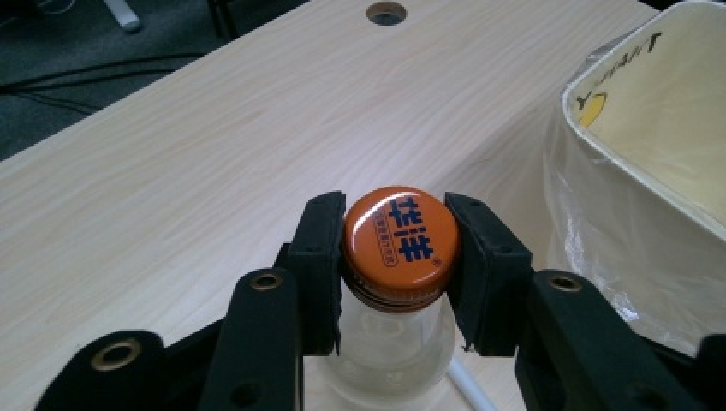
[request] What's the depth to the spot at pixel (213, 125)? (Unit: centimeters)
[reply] The camera is 36.7 centimeters from the spot at pixel (213, 125).
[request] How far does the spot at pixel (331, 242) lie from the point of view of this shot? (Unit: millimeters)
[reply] It's 82 millimeters away.
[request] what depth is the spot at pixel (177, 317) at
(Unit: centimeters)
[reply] I'd say 27.6 centimeters.
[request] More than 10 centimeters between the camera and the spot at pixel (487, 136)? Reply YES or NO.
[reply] YES
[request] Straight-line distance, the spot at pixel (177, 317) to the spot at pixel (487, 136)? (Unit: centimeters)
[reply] Roughly 31.2 centimeters.
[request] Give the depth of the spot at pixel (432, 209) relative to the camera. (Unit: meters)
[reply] The depth is 0.093 meters.
